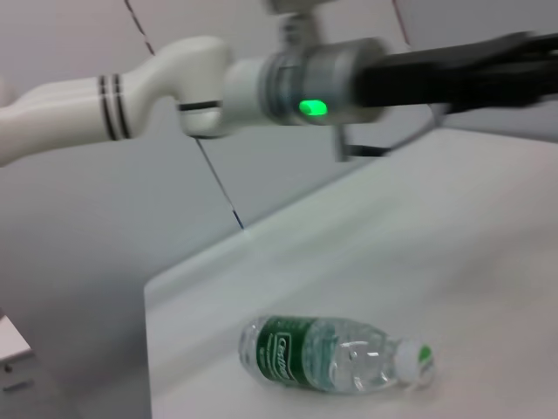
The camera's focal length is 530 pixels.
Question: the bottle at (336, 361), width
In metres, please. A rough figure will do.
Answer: 0.06 metres

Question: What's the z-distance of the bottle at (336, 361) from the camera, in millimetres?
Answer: 427 millimetres

